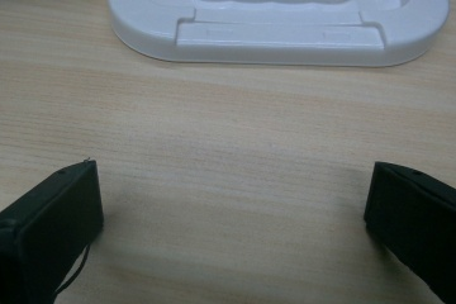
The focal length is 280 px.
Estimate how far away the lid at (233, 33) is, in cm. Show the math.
Actual span: about 14.9 cm
Opposite edges: (115, 33), (437, 33)
Span in pixels = 437 - 115 = 322 px
Distance = focal length * actual span / span in pixels = 280 * 14.9 / 322 = 13.0 cm
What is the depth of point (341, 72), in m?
0.129
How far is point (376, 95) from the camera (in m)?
0.122
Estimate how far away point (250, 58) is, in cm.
12.9
